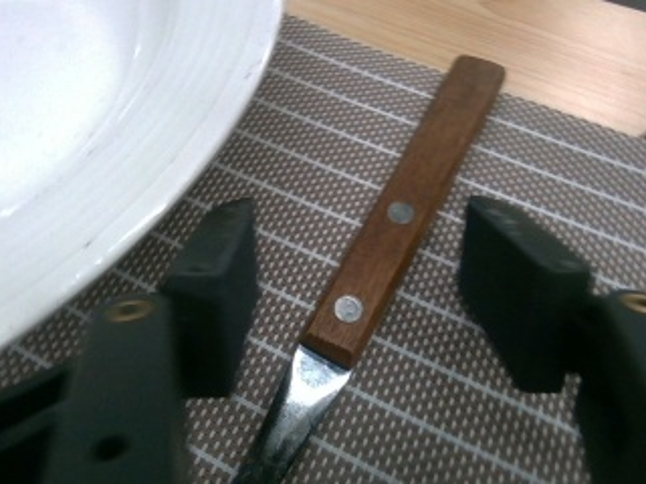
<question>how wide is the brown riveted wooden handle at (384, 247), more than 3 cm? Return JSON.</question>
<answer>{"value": false}</answer>
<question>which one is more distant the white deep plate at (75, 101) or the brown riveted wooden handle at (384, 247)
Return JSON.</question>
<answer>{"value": "white deep plate"}</answer>
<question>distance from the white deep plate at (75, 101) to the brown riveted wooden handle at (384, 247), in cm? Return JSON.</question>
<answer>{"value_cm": 9.7}</answer>
